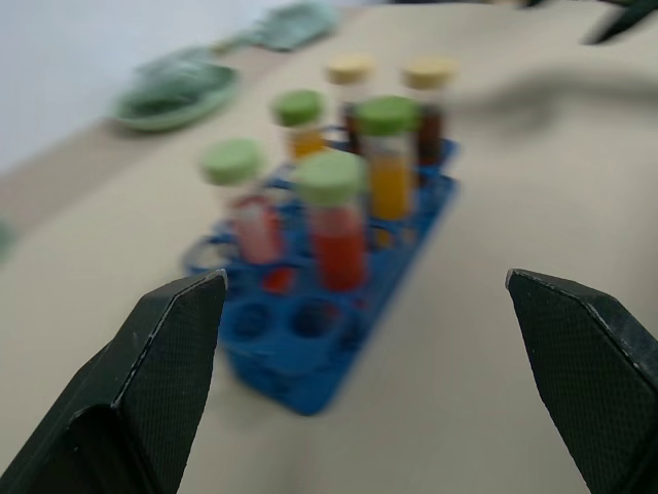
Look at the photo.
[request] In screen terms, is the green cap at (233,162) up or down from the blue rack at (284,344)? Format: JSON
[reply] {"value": "up"}
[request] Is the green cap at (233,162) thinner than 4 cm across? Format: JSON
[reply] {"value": true}
